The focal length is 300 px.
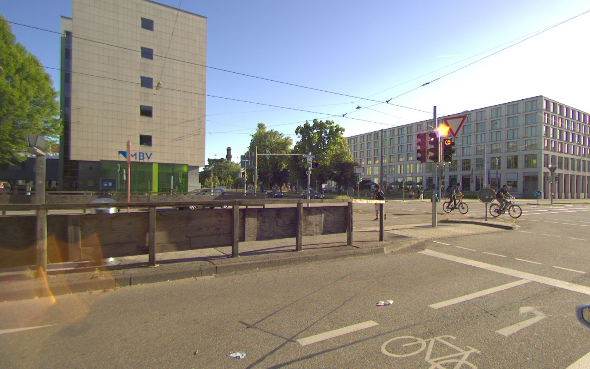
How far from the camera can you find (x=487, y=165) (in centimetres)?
7926

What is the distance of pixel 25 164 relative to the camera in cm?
5536

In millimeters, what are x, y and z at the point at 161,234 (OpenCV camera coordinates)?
(-2302, 773, 5143)

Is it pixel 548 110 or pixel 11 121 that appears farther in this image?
pixel 548 110

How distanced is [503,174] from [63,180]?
9130 cm

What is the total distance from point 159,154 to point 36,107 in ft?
39.8

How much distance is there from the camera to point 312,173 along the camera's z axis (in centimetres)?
7084

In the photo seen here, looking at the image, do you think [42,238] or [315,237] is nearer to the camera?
[42,238]

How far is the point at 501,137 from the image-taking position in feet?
251

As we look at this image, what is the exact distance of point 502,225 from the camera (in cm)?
1163

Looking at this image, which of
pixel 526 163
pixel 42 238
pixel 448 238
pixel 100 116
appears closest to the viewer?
pixel 42 238

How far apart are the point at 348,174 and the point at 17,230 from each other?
2205 inches

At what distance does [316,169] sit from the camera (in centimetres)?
6656

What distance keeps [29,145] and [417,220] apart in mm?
16328

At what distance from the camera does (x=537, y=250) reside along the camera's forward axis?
24.5ft

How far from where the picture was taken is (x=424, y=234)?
9.27 m

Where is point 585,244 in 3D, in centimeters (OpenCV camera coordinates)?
(788, 152, 826)

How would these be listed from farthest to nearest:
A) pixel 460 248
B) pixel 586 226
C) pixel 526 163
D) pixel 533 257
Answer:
pixel 526 163
pixel 586 226
pixel 460 248
pixel 533 257

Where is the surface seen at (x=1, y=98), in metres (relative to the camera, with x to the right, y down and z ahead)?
(-21.85, -6.27, 22.38)

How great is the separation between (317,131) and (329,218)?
59897 millimetres

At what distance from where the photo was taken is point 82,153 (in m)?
32.6

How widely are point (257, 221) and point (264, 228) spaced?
0.82 ft

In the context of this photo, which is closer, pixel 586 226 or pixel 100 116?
pixel 586 226
